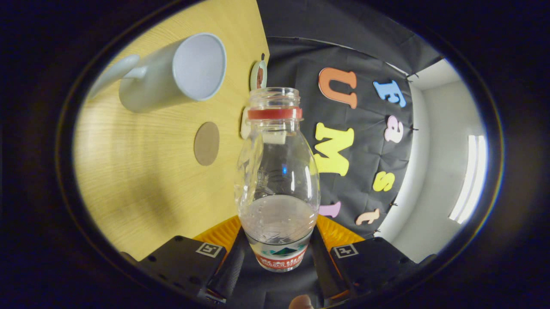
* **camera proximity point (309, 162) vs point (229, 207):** point (309, 162)
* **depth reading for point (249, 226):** 9.0 cm
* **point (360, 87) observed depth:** 78.2 cm
